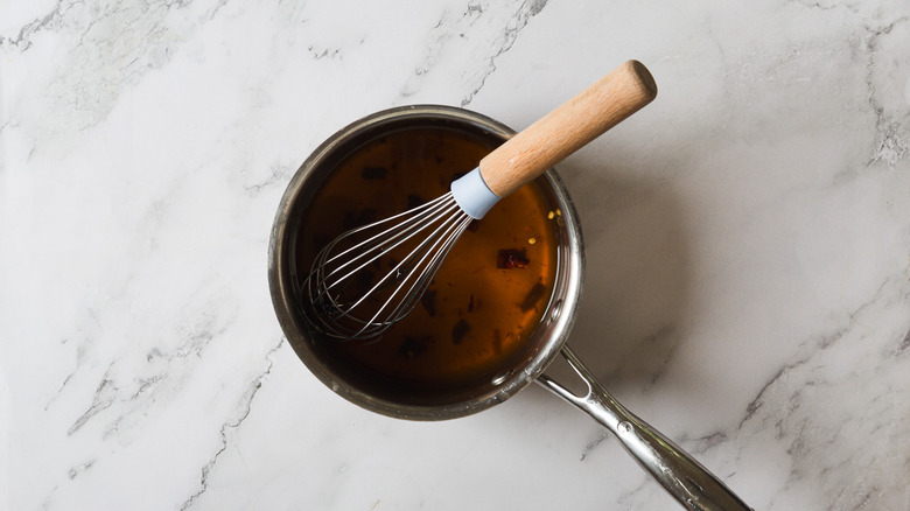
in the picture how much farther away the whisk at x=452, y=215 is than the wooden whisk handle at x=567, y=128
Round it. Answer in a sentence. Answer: My estimate is 5 inches.
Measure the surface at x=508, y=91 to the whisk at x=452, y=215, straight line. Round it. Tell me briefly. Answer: Just about 4 inches.
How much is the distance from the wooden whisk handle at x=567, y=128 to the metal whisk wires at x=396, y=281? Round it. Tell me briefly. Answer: 7 inches
